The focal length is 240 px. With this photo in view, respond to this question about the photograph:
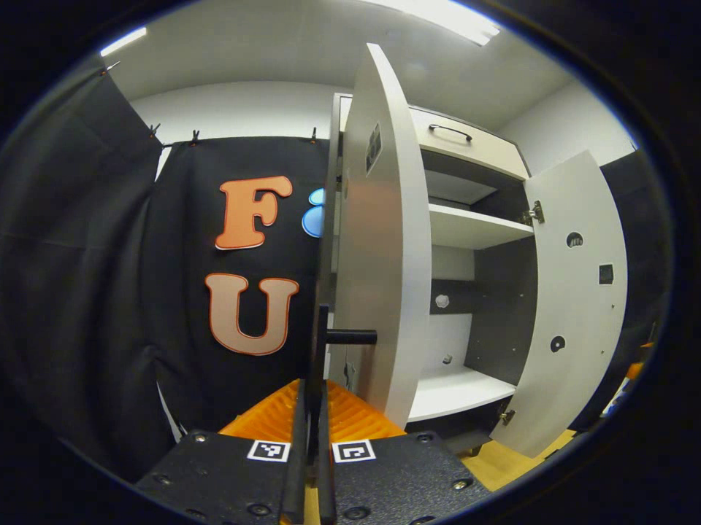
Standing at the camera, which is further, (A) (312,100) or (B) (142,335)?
(A) (312,100)

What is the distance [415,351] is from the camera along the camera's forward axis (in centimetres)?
9.9

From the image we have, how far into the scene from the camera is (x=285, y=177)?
0.783 metres

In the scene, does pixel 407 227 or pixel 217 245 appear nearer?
pixel 407 227

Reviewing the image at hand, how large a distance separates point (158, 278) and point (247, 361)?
17.87 inches

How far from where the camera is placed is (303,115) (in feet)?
4.024

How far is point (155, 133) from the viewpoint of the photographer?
0.545m

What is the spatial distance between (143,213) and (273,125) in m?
1.044

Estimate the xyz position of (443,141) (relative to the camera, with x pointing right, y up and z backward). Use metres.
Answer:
(0.217, 0.302, -0.424)

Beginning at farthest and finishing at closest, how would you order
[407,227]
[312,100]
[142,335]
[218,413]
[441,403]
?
[312,100] > [218,413] > [142,335] > [441,403] > [407,227]

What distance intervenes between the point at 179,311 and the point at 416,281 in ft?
2.715

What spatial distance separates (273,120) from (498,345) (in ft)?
5.625

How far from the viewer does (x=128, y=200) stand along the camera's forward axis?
0.471 m

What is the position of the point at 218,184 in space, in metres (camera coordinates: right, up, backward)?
(-0.486, 0.344, -0.734)

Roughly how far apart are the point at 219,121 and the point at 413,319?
178.3cm

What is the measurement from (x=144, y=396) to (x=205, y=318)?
16.80 inches

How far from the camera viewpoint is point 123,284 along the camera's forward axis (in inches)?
17.92

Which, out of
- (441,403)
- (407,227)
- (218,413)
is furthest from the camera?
(218,413)

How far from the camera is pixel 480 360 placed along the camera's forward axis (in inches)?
23.25

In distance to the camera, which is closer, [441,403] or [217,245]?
[441,403]

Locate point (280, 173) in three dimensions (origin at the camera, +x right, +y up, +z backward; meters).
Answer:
(-0.250, 0.380, -0.787)

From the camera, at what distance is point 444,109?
1.701 meters

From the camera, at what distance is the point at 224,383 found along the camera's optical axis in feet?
2.185
